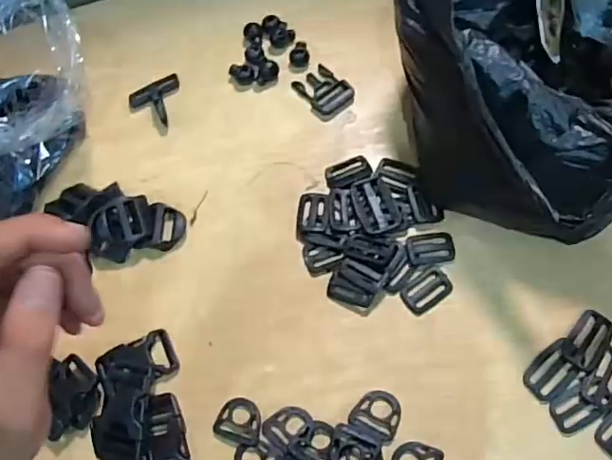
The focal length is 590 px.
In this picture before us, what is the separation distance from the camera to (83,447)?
1.226ft

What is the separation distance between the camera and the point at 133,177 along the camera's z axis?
1.496 feet

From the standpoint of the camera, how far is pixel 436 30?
33.0 cm

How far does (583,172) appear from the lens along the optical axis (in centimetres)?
32.5

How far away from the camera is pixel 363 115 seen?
0.454 meters

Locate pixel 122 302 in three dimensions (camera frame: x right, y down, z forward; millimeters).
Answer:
(-137, 53, 414)

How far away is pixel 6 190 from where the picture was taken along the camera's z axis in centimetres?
44.0

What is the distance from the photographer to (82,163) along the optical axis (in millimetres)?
468

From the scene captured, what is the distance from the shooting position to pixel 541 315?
0.372 meters

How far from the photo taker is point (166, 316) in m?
0.406
